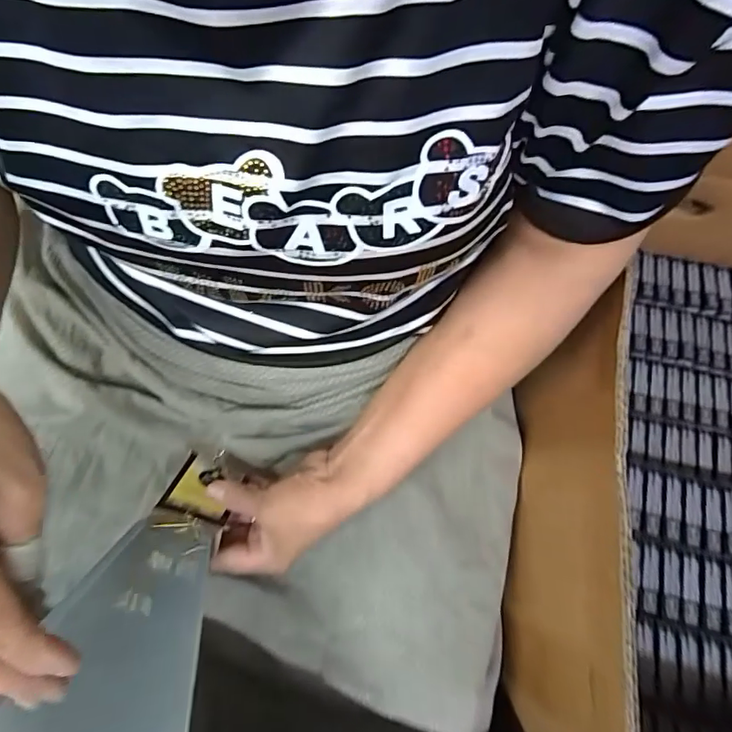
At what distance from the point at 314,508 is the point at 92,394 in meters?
0.192

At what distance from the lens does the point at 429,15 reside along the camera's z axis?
5.91 inches

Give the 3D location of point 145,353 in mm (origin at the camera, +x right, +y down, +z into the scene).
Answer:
(-173, -10, 346)

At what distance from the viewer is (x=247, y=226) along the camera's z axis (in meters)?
0.200

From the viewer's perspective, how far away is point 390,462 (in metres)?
0.328

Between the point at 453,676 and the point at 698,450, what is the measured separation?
0.466 m

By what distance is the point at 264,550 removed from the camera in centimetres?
33.8

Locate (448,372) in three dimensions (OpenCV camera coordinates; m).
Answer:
(0.049, 0.004, 0.323)

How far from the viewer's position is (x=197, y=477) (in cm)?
37.5

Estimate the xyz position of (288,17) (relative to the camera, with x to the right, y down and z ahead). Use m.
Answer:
(-0.026, -0.113, 0.149)

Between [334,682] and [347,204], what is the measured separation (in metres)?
0.324

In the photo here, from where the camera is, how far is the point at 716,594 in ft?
1.766

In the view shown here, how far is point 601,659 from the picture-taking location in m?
0.290

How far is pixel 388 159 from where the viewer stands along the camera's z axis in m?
0.185

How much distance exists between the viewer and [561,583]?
1.113 ft

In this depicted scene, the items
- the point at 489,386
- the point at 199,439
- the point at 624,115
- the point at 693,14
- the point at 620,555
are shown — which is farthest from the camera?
the point at 199,439

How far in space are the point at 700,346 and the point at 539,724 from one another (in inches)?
20.43

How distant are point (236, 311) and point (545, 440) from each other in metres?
0.254

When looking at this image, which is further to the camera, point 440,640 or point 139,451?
point 139,451

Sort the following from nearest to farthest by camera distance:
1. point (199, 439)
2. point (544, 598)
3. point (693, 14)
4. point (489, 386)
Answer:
point (693, 14), point (489, 386), point (544, 598), point (199, 439)

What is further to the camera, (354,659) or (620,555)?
(354,659)

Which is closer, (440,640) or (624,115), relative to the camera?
(624,115)

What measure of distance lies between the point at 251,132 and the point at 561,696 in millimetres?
366
